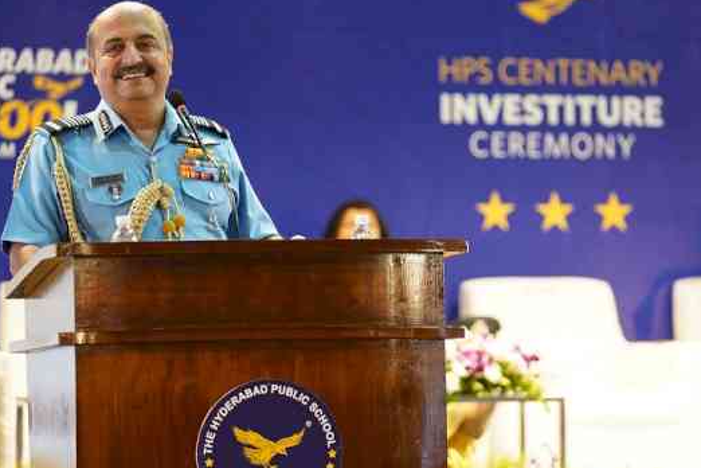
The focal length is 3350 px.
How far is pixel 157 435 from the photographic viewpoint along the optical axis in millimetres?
4350

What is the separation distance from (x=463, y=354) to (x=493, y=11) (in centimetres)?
406

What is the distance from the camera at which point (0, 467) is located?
40.9 ft

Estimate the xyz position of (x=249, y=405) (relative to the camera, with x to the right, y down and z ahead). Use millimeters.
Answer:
(-133, 224, 4380)

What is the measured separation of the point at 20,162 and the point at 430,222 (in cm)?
892

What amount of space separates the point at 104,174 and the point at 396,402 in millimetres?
1164

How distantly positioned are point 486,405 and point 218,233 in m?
5.95

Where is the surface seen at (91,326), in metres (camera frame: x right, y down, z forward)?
(-0.34, 0.12, 4.37)

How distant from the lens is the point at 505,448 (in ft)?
41.4

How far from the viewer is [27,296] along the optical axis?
534 centimetres

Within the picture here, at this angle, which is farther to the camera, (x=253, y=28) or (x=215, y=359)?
(x=253, y=28)

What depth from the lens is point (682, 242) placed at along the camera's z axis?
591 inches

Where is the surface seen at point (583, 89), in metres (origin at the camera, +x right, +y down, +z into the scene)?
(1.04, -0.64, 14.88)

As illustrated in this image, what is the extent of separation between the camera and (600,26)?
14.9 meters

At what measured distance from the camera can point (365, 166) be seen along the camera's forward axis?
14.5 metres

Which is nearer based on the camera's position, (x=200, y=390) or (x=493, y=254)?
(x=200, y=390)

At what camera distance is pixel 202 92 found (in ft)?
46.5

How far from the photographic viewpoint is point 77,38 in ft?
45.5

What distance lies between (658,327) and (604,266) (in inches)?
14.5

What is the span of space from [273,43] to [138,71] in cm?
884

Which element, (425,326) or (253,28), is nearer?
(425,326)
